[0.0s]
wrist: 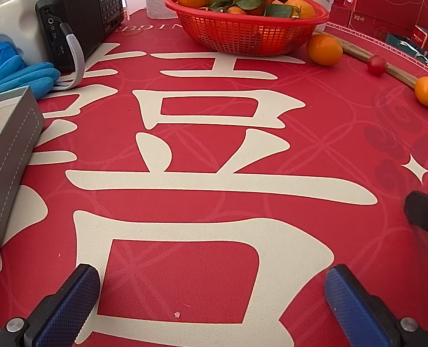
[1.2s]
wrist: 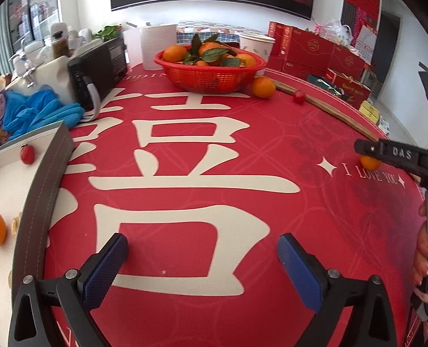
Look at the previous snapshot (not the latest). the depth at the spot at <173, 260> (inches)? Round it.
5 inches.
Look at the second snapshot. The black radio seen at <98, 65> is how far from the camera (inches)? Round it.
7 inches.
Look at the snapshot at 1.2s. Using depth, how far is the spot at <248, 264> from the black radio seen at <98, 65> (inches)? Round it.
12 inches.
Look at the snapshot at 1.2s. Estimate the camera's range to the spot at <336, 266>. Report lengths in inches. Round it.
4 inches.
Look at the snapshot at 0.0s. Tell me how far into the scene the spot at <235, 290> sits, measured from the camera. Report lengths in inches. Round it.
4 inches.
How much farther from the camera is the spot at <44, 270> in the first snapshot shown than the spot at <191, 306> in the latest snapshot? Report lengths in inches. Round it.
1 inch.
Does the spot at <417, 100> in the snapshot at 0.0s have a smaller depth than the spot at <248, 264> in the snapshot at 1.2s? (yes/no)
No.
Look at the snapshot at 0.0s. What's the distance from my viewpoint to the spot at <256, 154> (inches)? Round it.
6 inches.
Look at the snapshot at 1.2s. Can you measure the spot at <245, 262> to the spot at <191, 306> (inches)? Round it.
2 inches.
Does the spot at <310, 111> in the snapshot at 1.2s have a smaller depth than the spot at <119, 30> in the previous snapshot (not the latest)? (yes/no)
Yes.
